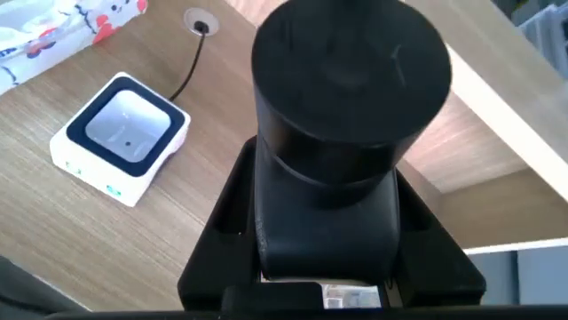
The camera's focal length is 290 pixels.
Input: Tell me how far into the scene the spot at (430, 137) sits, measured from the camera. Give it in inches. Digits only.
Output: 18.1
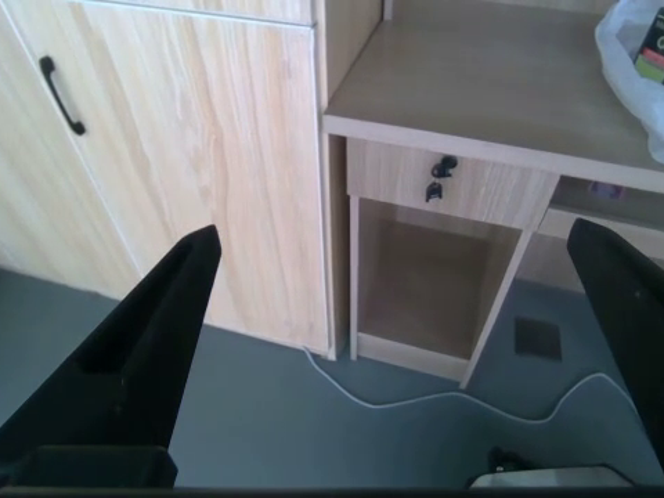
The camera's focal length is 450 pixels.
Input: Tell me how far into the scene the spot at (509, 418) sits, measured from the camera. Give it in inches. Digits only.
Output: 37.3
